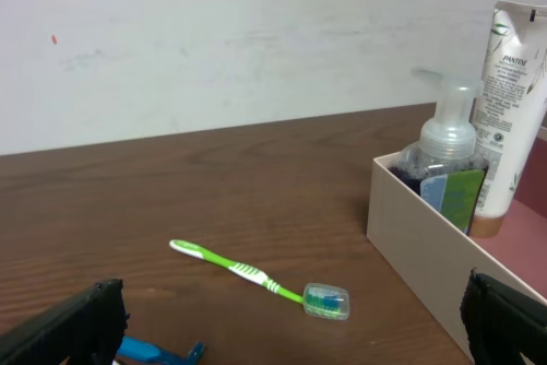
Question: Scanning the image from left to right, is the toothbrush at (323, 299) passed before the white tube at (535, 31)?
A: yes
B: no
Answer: A

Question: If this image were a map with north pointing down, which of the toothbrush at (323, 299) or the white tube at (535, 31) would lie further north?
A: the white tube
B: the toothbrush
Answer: B

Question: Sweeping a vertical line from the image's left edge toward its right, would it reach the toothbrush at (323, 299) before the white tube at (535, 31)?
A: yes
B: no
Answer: A

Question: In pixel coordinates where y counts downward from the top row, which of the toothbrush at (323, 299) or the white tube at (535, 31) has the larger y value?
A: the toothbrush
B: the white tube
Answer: A

